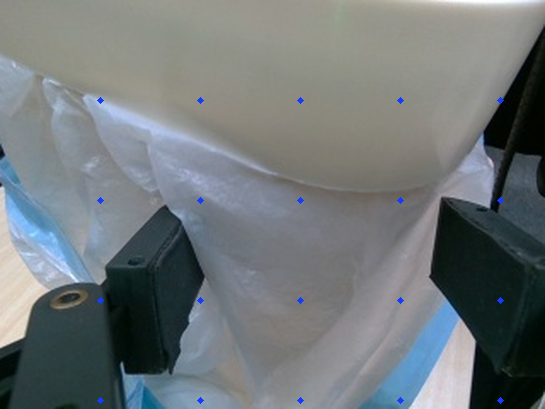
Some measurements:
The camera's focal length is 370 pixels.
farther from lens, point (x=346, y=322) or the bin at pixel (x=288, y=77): point (x=346, y=322)
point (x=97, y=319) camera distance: 6.2 centimetres
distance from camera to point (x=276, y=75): 8.3 centimetres
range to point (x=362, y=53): 7.8 centimetres
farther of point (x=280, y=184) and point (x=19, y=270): point (x=19, y=270)
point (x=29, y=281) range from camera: 40.1 centimetres
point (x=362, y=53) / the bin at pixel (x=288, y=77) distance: 1.7 centimetres
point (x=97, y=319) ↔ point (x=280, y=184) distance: 5.1 centimetres
